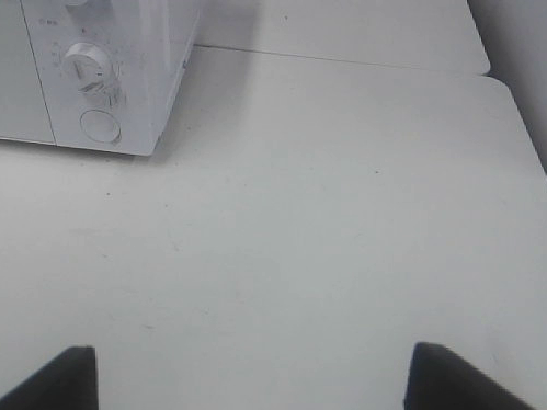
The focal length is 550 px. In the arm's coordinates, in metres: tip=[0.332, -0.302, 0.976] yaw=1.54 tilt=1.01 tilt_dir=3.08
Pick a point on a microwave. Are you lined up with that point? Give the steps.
Microwave: at (46, 66)
Spot straight below the gripper: below the picture
Offset right in the picture ≈ -0.157 m
Offset up in the picture ≈ 0.349 m
Picture right, in the arm's axes = (cos(yaw), sin(yaw)) = (cos(1.54), sin(1.54)) = (0.031, 1.000)
Picture up, in the arm's axes = (-sin(yaw), cos(yaw)) = (-1.000, 0.031)
Move = offset right * picture right + offset up * picture up = -0.157 * (0.031, 1.000) + 0.349 * (-1.000, 0.031) = (-0.354, -0.146) m
Target = tip + move = (0.332, -0.302) + (-0.354, -0.146) = (-0.022, -0.448) m
Distance to move = sqrt((-0.354)^2 + (-0.146)^2) = 0.383 m
Lined up (within 0.02 m)? 0.383 >= 0.02, so no
